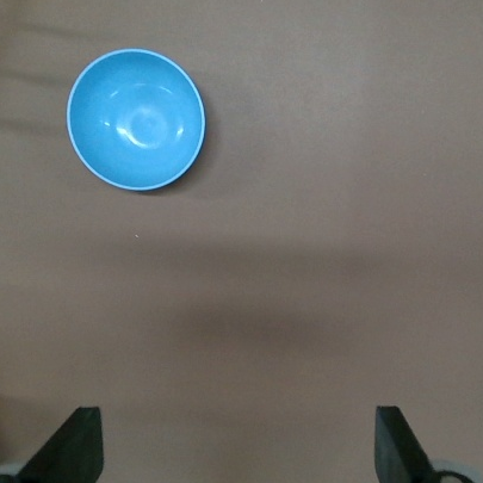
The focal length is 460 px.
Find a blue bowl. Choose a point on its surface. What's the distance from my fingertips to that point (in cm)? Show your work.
Where the fingertips would meet: pixel (240, 416), depth: about 16.4 cm
Blue bowl: pixel (135, 105), depth: about 48.5 cm
Forward = object depth - fingertip depth = 48.5 - 16.4 = 32.1 cm
Right of the fingertips: about -13.1 cm
Down from the fingertips: about -20.5 cm
Straight-line distance = sqrt(forward^2 + right^2 + down^2) = sqrt(32.1^2 + (-13.1)^2 + (-20.5)^2) = 40.3 cm
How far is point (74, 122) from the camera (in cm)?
45.7
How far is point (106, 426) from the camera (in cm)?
56.6
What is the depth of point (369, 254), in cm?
53.0
